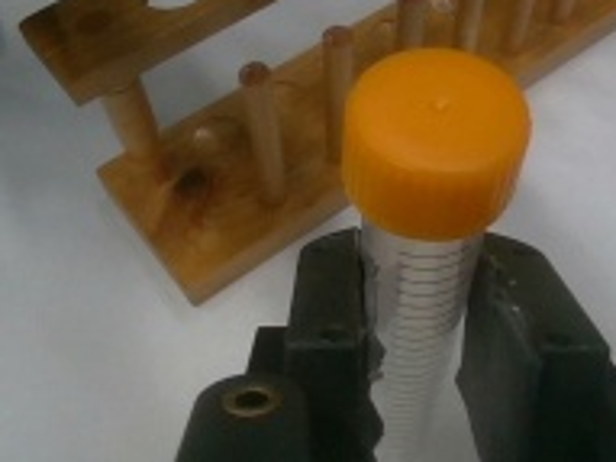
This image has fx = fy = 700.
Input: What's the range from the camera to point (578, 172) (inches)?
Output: ~10.6 inches
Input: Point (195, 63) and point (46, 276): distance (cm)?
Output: ~11.8 centimetres
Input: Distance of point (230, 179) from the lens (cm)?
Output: ~26.2 centimetres
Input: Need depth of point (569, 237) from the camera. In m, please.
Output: ~0.253 metres
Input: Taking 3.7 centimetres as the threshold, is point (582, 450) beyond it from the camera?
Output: yes
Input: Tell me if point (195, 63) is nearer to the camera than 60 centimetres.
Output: yes
